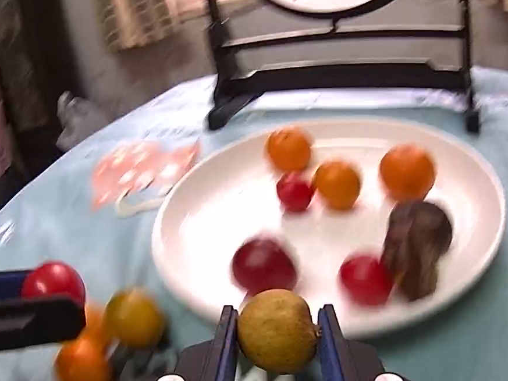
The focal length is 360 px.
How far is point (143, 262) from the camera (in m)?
0.272
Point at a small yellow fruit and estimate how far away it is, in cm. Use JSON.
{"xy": [277, 333], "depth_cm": 10.3}
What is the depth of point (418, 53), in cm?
90.6
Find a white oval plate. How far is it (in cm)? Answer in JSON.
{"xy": [225, 201], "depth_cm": 31.5}
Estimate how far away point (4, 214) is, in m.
0.397
